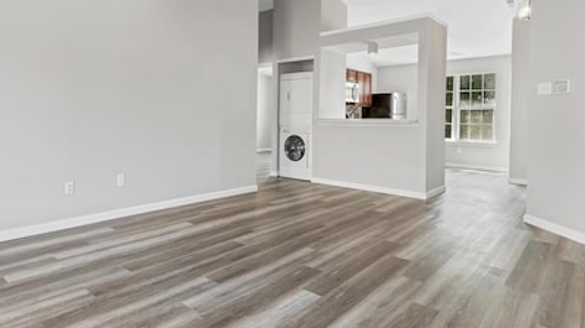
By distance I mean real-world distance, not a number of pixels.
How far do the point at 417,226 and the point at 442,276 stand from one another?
3.99ft

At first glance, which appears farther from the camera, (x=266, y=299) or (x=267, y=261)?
(x=267, y=261)

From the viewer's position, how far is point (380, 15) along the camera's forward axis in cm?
705

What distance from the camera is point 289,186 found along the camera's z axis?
588 cm

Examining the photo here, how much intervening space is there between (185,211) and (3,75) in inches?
87.5

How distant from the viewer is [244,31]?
4869 mm

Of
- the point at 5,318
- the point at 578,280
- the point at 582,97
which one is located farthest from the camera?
the point at 582,97

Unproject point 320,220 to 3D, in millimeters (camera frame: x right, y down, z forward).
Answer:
(267, 573, 4043)

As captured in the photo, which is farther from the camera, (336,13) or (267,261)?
(336,13)

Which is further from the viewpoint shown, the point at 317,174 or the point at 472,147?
the point at 472,147

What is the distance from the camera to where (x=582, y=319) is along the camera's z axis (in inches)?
90.4

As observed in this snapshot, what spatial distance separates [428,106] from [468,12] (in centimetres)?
245

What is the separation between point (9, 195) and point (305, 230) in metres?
2.73

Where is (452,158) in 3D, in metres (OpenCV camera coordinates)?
(3.92, -0.18, 9.83)

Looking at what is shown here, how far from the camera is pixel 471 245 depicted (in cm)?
349

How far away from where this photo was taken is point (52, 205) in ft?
11.2

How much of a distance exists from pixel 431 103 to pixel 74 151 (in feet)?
14.7

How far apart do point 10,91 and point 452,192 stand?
5.71 meters

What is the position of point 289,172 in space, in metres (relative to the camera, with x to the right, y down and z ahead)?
(-0.09, 0.12, 6.75)

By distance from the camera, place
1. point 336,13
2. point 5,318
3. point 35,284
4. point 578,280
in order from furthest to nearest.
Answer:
point 336,13, point 578,280, point 35,284, point 5,318

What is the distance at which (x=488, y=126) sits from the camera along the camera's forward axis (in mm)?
9464

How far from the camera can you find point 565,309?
241 cm

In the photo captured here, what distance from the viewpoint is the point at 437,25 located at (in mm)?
5312
